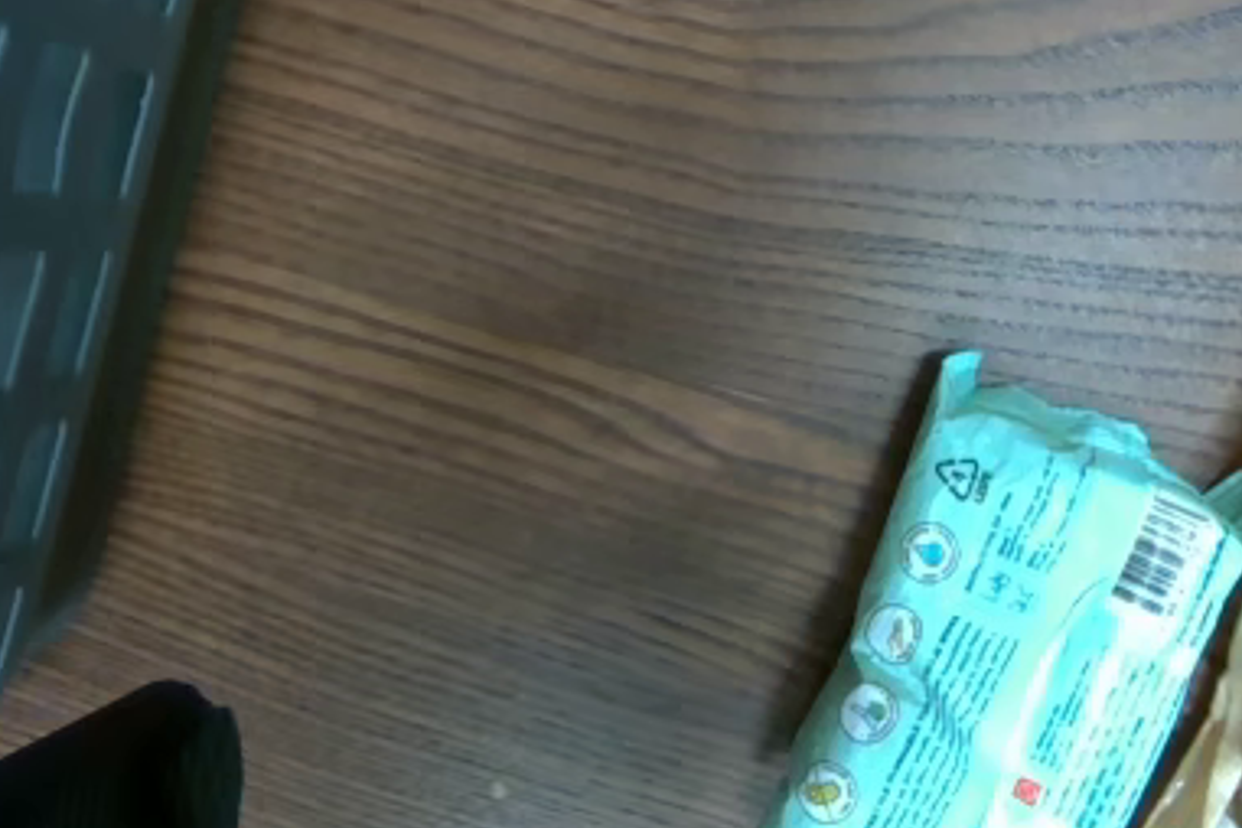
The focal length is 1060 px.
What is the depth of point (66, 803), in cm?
7.5
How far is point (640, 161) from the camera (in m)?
0.248
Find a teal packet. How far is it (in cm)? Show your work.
Pixel: (1054, 568)
Edge pixels: (859, 617), (1164, 743)
Size in the image = sqrt((1164 - 859)**2 + (743 - 617)**2) = 330 px
Physical size ~ 7.1 cm
Distance = focal length * physical size / size in the image = 1060 * 7.1 / 330 = 22.8 cm
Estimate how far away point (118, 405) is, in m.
0.252
